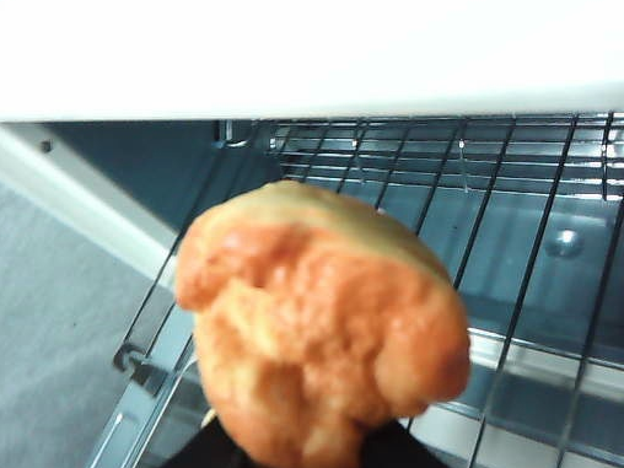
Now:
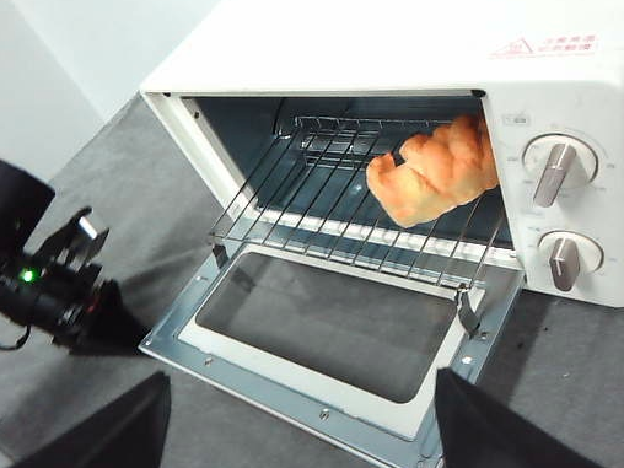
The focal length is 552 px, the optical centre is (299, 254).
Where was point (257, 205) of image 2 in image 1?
hidden
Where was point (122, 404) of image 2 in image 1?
on the gripper
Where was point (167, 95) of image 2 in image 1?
out of view
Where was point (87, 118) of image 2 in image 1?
hidden
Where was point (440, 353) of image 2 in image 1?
out of view
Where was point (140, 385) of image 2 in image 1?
on the gripper
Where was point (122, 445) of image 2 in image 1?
on the gripper
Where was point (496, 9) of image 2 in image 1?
out of view
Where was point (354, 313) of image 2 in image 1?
out of view
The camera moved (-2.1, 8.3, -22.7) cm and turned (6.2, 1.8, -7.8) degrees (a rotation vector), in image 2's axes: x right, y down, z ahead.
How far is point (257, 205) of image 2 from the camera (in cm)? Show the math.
In image 1: hidden, so can't triangulate
Estimated depth: about 54.2 cm
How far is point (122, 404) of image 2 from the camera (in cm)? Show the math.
In image 1: it moves with the camera, so can't triangulate
Estimated depth: about 10.3 cm
